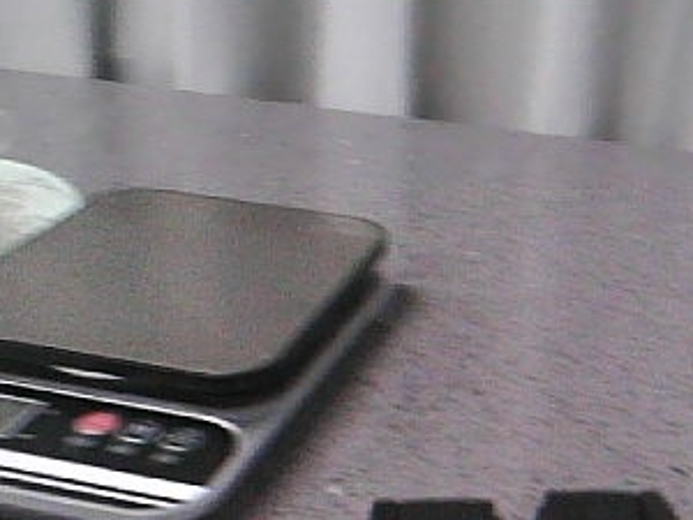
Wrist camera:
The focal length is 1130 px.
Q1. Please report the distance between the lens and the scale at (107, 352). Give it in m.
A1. 0.396 m.

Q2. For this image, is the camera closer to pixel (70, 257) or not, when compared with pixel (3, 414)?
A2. No.

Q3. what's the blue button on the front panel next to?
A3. there's no blue one, it's red

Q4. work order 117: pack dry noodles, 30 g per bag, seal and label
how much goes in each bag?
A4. each bag gets 30 g.

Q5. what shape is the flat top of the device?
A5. it's a square-ish slab with rounded corners.

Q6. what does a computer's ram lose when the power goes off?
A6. whatever data it was holding

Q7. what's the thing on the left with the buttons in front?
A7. a digital kitchen scale

